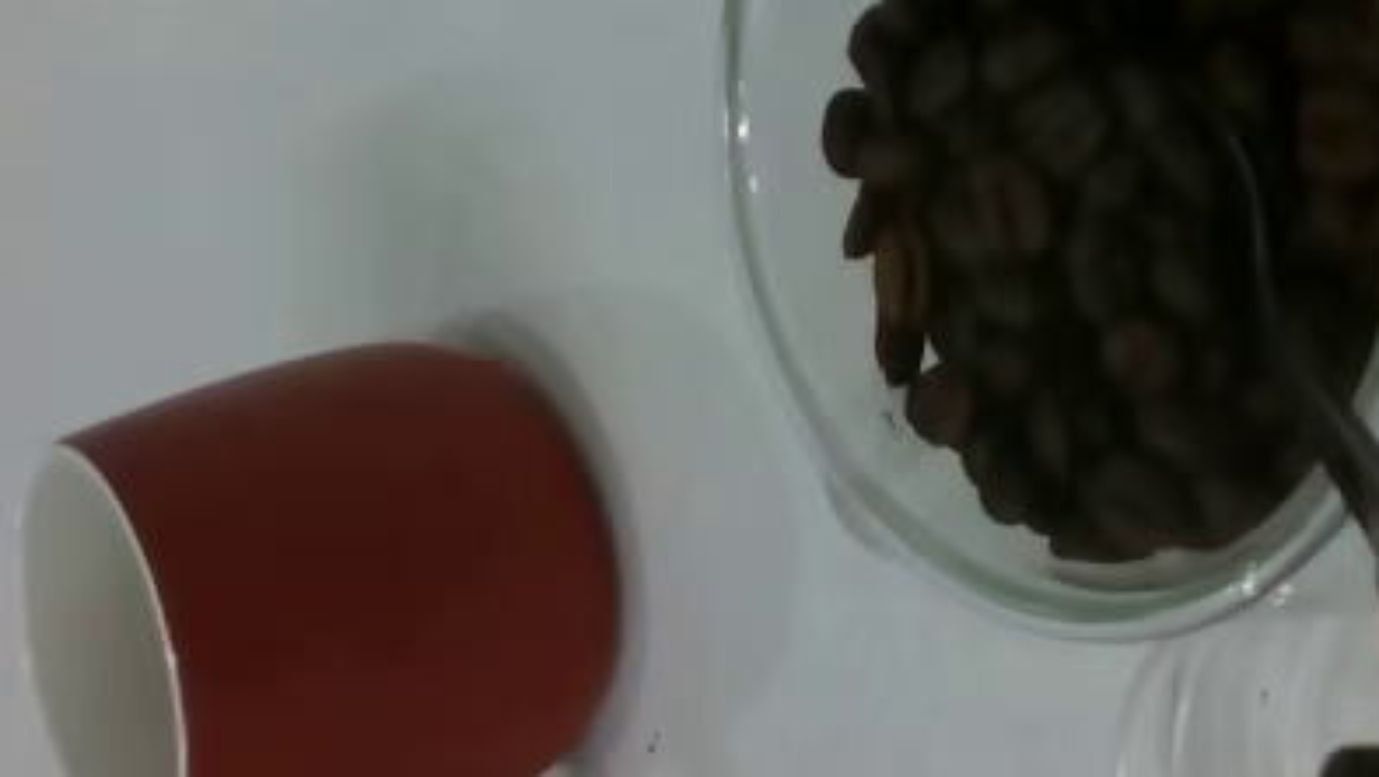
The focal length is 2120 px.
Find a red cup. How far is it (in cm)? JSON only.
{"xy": [323, 575], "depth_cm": 35.8}
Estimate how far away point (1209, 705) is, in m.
0.28
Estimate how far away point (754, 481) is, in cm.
35.7
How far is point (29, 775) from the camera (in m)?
0.71
